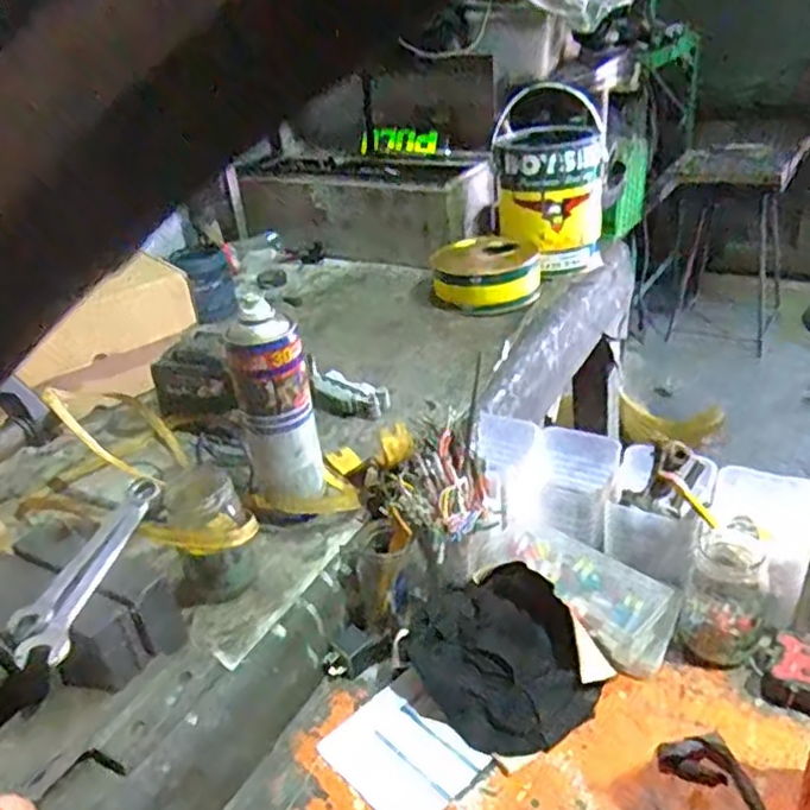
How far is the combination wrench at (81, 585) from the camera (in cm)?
54.6
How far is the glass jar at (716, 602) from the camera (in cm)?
60.3
